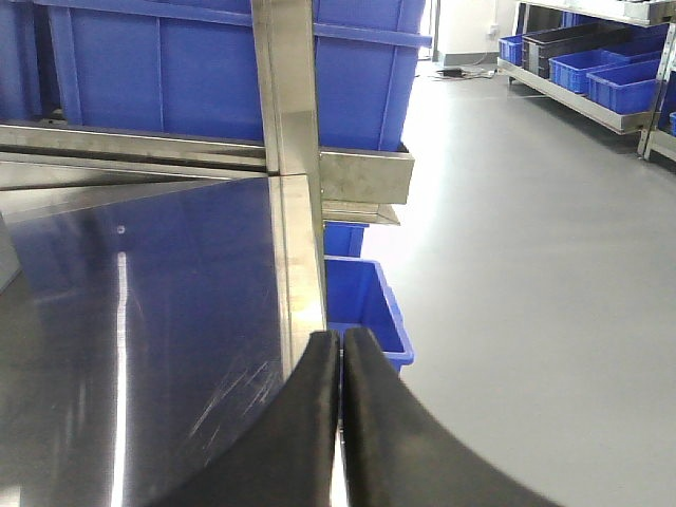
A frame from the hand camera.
Give me the difference in range between the point at <654, 476> and the point at <214, 66>, the first being farther.
[A] 18.9 inches [B] 9.7 inches
A

Along the viewing direction, how far away is the point at <463, 389>?
[A] 54.7 inches [B] 28.2 inches [C] 7.5 inches [D] 14.6 inches
A

If you measured straight from the point at <62, 425> to the point at <671, 473> with a ruler, what would you get?
[A] 34.9 inches [B] 51.0 inches [C] 23.8 inches [D] 74.6 inches
B

Along the optical axis, what's the offset from the point at <354, 58> to the point at <671, 473>?
[A] 26.9 inches [B] 18.3 inches
B

The point at <576, 326> and the point at <62, 425>: which of them is farther from the lens?
[A] the point at <576, 326> [B] the point at <62, 425>
A

